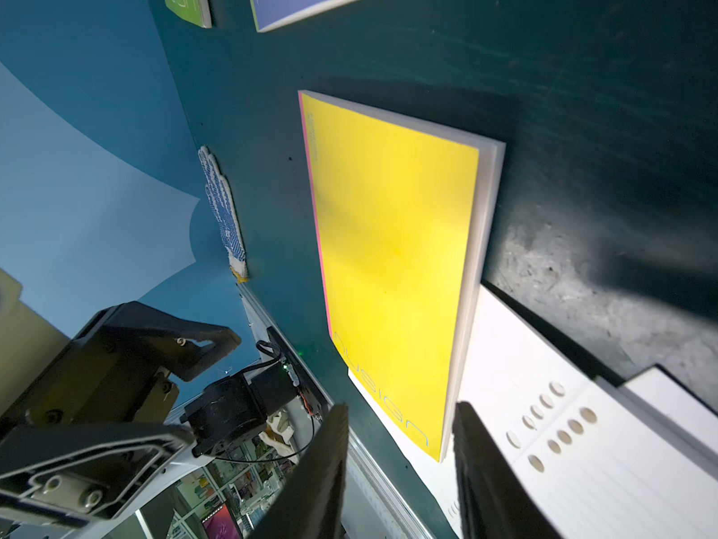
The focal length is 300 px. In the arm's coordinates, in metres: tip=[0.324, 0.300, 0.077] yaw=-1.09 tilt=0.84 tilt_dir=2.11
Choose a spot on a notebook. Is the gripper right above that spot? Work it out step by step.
Notebook: pixel (392, 261)
Going straight down, the gripper lands at: (506, 330)
Offset right in the image ≈ -0.064 m
Offset up in the image ≈ 0.009 m
Image right, in the arm's axes = (cos(yaw), sin(yaw)) = (cos(-1.09), sin(-1.09)) = (0.462, -0.887)
Image up, in the arm's axes = (-sin(yaw), cos(yaw)) = (0.887, 0.462)
Move = offset right × image right + offset up × image up = -0.064 × (0.462, -0.887) + 0.009 × (0.887, 0.462) = (-0.022, 0.061) m
Goal = tip + move = (0.324, 0.300) + (-0.022, 0.061) = (0.302, 0.361) m
Distance to move = √((-0.022)² + 0.061²) = 0.065 m
Lined up (within 0.02 m)? 0.065 ≥ 0.02, so no
